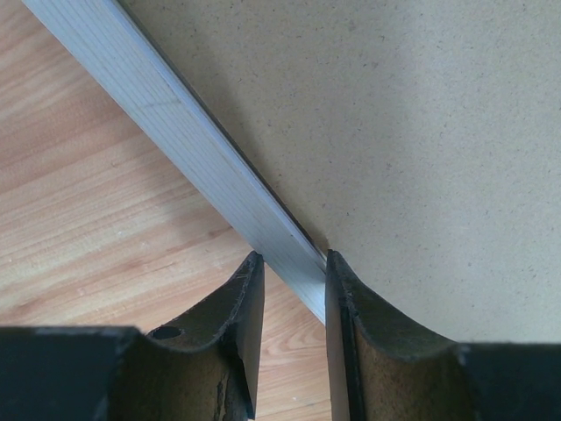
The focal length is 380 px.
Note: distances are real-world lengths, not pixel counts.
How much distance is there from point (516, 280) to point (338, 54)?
14.0 centimetres

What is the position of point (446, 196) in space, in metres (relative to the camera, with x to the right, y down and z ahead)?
(0.068, -0.006, 0.151)

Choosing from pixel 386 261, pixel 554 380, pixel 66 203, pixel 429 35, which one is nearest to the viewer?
pixel 554 380

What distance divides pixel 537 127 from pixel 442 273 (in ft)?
0.243

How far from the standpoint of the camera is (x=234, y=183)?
134mm

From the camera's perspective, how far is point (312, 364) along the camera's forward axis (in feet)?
0.691

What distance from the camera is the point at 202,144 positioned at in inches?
5.04

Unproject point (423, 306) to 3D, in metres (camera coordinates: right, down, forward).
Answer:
(0.071, 0.047, 0.183)

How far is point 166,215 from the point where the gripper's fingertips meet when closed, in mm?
53

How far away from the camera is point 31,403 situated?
0.031m

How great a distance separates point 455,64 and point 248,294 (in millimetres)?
98

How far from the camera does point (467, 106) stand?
0.425 ft

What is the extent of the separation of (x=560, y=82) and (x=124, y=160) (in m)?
0.155

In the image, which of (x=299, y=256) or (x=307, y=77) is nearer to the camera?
(x=307, y=77)

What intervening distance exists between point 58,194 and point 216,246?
6.1 cm

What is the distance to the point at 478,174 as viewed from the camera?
145 millimetres

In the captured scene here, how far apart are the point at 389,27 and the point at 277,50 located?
0.035 metres

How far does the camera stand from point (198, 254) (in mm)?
162

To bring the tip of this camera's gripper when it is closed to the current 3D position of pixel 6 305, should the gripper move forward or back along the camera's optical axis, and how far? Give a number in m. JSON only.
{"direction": "forward", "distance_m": 0.020}

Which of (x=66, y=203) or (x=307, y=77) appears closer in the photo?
(x=307, y=77)

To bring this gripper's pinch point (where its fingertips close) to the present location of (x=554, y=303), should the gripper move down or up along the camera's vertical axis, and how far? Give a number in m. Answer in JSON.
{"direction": "down", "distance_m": 0.030}

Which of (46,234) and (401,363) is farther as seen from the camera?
(46,234)

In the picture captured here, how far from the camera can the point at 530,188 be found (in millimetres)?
150

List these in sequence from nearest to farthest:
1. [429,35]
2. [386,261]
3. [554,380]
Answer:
[554,380]
[429,35]
[386,261]

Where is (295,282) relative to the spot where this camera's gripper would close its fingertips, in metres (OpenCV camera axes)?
(0.001, 0.011, 0.007)

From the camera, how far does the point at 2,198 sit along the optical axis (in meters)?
0.141

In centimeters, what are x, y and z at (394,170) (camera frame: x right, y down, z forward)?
(4.4, -1.5, 14.4)
